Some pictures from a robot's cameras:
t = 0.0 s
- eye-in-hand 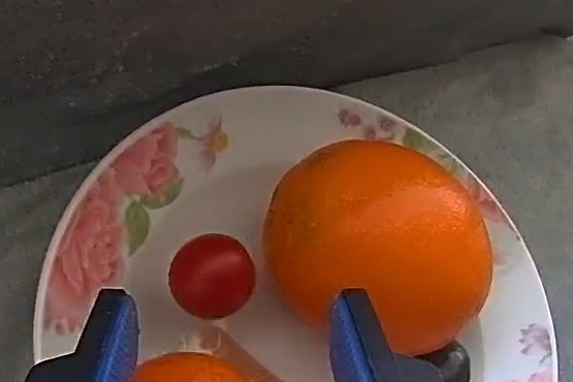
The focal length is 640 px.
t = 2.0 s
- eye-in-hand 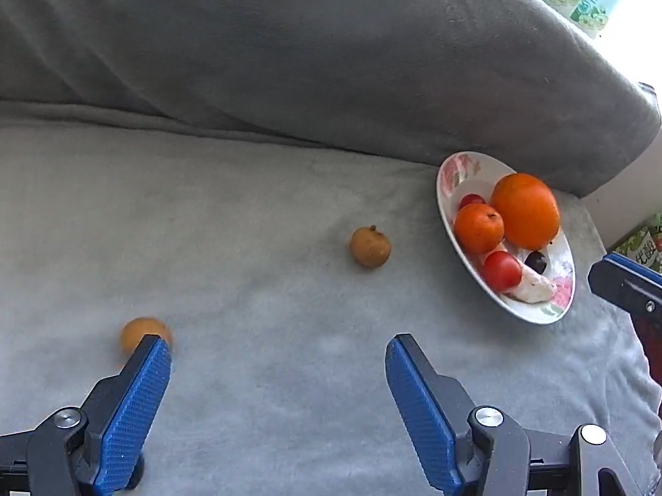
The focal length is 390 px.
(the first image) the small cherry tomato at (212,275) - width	28 mm
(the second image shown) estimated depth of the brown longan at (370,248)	258 mm
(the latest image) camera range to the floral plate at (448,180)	315 mm
